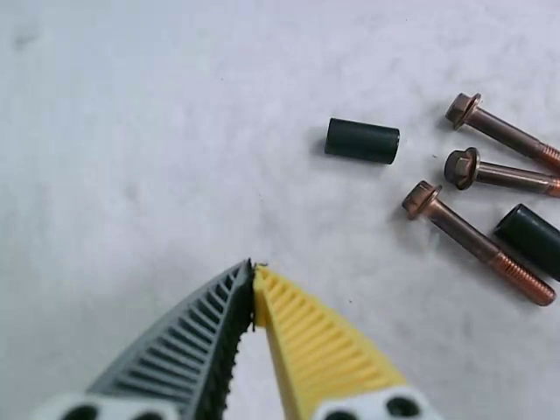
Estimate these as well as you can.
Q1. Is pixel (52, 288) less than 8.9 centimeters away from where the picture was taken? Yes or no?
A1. no

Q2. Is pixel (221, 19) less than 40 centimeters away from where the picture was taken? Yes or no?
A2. yes

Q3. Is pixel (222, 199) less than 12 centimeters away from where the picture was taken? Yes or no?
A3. no

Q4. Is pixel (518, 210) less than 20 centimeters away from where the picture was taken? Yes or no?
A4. yes

